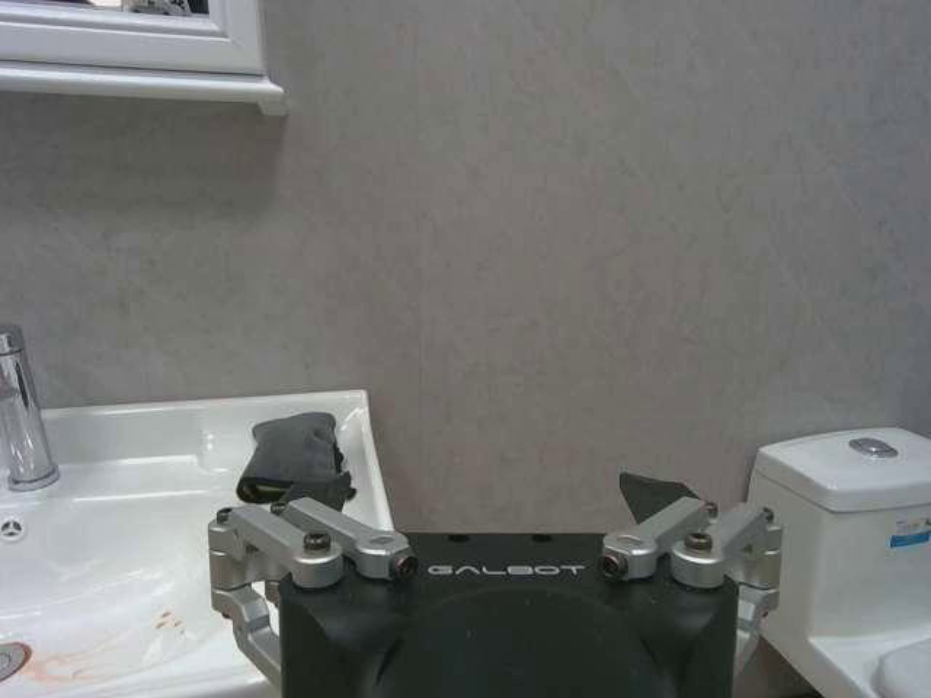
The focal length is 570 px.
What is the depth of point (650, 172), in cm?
82.8
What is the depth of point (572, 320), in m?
0.861
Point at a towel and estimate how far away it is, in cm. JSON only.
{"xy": [296, 454], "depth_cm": 66.2}
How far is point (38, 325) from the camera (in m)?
0.695
